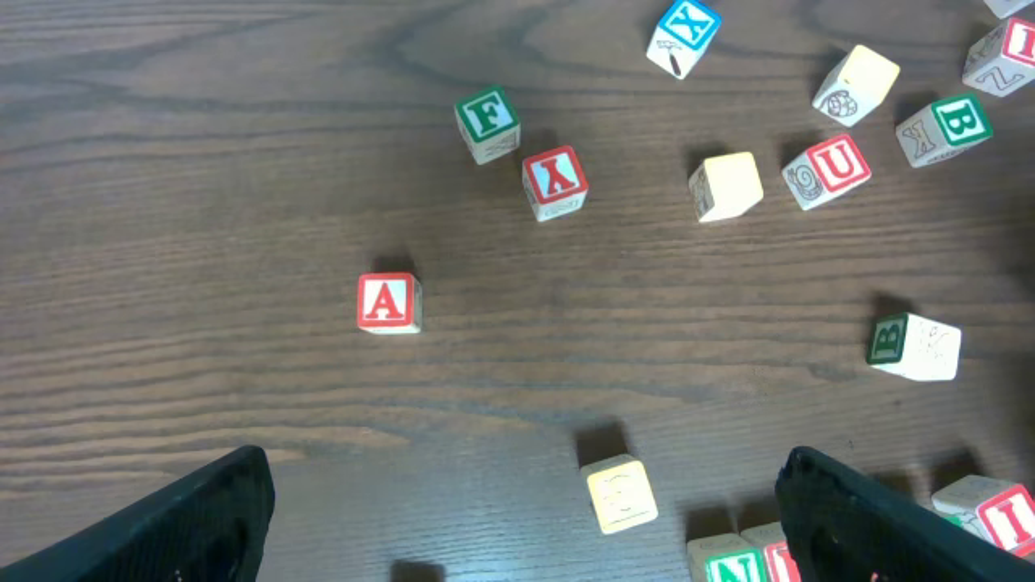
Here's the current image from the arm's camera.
> Which has less clearance from the photo's top edge, the green-faced cube at <487, 115> or the yellow-faced cube at <616, 476>?
the green-faced cube
> A curtain drawn sideways across the camera's view hides the yellow-faced cube at <616, 476> sooner than the red-lettered cube at <390, 304>. Was it drawn from the right or left?
right
> Does moving the yellow-faced cube at <616, 476> a short way to the left in the image take it farther from the red-lettered cube at <390, 304>?
no
